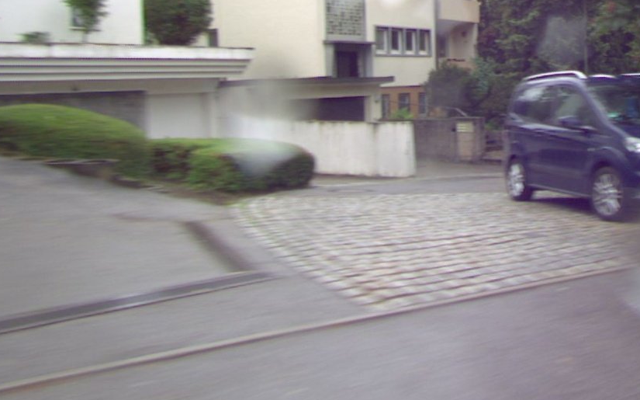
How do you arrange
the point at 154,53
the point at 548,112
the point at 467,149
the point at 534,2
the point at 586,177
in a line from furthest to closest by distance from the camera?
1. the point at 534,2
2. the point at 467,149
3. the point at 154,53
4. the point at 548,112
5. the point at 586,177

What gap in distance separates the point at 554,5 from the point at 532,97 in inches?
637

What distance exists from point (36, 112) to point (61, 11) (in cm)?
927

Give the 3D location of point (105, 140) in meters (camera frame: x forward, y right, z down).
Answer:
(10.27, -2.59, -0.74)

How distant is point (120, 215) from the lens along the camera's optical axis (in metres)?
7.99

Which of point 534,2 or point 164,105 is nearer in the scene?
point 164,105

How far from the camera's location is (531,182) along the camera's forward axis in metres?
10.4

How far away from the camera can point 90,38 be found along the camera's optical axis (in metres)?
19.4

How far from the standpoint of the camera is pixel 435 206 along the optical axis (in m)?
9.34

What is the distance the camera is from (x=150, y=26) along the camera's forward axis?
23.0 m

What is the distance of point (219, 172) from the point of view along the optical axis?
10935 millimetres

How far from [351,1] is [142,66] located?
1136cm

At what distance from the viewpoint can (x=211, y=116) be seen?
22354mm

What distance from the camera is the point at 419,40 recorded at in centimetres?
3152

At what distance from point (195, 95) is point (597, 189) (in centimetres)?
1549

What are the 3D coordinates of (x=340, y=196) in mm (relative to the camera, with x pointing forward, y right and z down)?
(10430, 297, -37)

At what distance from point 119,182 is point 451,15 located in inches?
1016

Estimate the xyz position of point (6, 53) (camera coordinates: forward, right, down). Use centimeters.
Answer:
(1664, -610, -287)

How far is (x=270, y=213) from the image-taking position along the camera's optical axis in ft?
27.0

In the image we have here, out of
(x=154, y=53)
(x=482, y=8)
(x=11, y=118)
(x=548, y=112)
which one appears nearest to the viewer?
(x=548, y=112)

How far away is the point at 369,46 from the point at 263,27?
12.9ft

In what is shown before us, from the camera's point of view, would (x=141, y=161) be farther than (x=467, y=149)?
No

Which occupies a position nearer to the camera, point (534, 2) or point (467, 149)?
point (467, 149)
